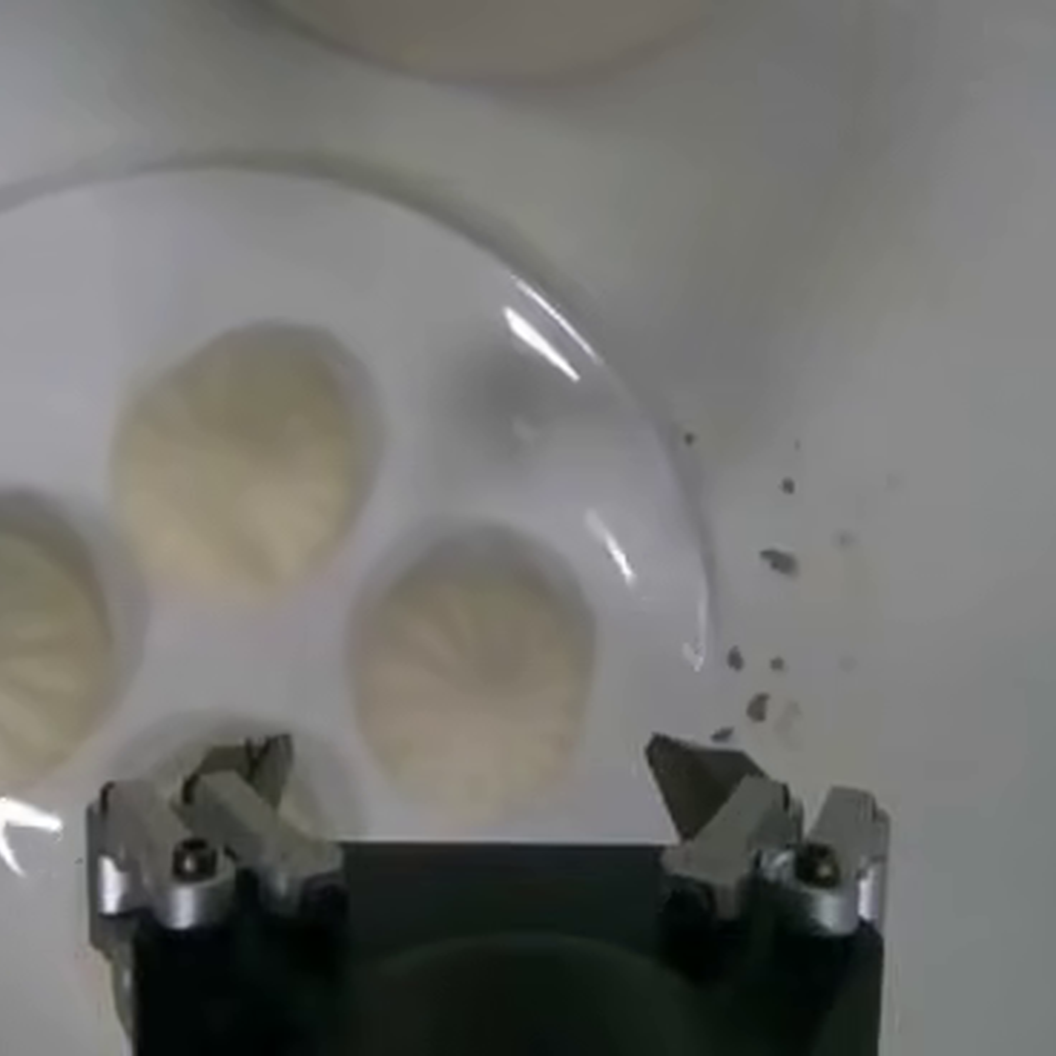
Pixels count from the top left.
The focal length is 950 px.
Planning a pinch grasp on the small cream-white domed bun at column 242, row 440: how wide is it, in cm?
In reality, the small cream-white domed bun at column 242, row 440 is 8.4 cm wide.
